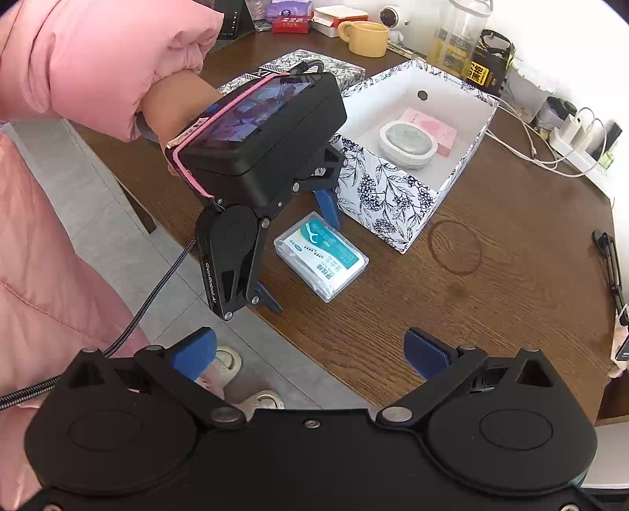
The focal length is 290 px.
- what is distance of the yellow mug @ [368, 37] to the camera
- 0.528 meters
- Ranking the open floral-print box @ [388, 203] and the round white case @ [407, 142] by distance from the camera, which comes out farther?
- the round white case
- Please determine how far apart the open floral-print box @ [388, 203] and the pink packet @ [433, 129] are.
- 0.233 meters
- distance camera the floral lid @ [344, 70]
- 0.449 meters
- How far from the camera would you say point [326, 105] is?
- 0.146 meters
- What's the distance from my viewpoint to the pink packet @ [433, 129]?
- 0.402 meters
